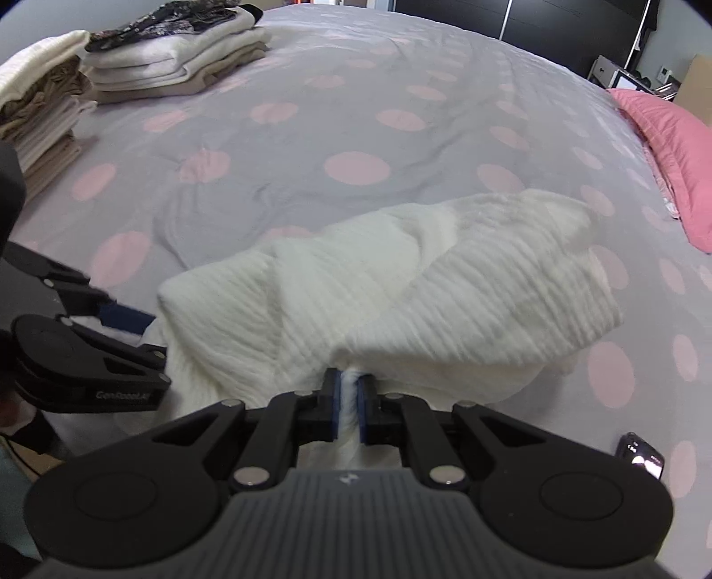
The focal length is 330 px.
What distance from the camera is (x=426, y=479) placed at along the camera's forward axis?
0.180ft

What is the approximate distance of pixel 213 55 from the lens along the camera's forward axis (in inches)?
17.20

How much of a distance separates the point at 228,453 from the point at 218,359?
0.325 feet

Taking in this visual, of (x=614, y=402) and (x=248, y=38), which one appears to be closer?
(x=614, y=402)

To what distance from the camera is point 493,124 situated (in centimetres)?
46.7

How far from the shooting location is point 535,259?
126 mm

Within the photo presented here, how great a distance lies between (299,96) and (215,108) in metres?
0.136

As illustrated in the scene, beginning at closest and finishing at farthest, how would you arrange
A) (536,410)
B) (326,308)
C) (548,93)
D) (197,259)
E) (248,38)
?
(326,308) < (536,410) < (197,259) < (248,38) < (548,93)

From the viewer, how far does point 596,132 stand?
568 mm

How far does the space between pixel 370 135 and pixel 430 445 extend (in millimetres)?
412

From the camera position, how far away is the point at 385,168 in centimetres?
36.1

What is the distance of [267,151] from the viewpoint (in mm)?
365

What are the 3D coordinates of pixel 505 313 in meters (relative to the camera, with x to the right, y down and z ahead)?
(0.064, 0.007, 0.126)

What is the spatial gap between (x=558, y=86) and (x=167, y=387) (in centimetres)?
119.7

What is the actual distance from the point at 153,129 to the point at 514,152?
55.0cm

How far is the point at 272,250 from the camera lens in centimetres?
17.8

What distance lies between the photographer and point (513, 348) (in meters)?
0.126

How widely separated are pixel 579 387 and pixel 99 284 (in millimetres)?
452

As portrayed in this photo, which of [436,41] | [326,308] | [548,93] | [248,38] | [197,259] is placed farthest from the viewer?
[436,41]

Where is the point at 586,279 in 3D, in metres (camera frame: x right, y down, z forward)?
(0.109, -0.008, 0.125)

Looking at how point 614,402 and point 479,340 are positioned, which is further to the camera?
point 614,402

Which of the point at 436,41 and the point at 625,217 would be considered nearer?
the point at 625,217

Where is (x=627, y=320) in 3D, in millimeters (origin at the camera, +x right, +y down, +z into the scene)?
(309, 25, 274)
